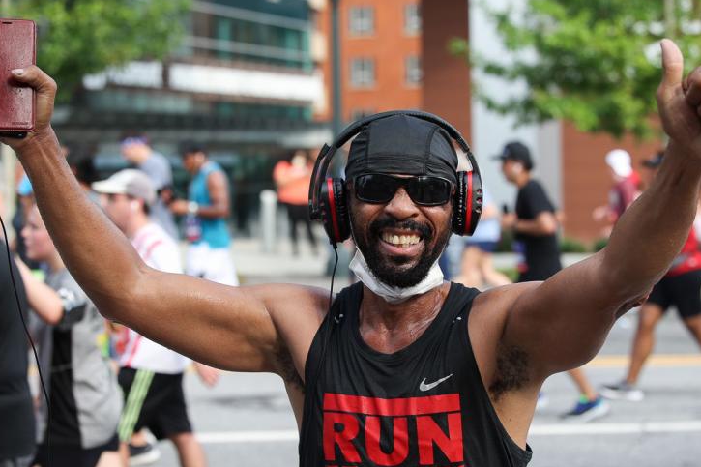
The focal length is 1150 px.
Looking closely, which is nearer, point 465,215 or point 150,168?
point 465,215

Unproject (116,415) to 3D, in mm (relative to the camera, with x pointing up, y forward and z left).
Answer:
(-770, 4877, 991)

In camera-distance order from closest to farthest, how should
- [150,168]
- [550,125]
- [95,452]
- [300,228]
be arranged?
1. [95,452]
2. [150,168]
3. [550,125]
4. [300,228]

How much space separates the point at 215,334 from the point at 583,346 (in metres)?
0.85

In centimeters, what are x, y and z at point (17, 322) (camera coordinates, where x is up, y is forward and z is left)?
(-35, 448, 129)

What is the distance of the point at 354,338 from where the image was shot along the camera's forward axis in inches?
99.5

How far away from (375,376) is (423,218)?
0.35 m

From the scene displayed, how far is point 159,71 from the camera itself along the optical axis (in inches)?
1644

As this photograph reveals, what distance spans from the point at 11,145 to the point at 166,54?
21184 millimetres

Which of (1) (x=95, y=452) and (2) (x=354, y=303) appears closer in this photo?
(2) (x=354, y=303)

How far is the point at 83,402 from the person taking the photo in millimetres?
4761

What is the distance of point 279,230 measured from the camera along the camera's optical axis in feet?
109

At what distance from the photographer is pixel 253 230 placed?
36194mm

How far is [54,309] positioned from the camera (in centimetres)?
466

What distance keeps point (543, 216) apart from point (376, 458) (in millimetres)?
6245

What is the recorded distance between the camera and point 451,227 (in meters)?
2.56

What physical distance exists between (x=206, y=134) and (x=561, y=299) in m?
37.7

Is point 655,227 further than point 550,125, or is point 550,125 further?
point 550,125

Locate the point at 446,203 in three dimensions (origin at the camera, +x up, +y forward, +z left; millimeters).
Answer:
(65, 2480, -207)

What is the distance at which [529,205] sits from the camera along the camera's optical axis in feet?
28.1

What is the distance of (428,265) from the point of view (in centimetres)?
246

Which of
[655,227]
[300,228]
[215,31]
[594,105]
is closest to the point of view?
[655,227]

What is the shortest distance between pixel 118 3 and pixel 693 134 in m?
20.2
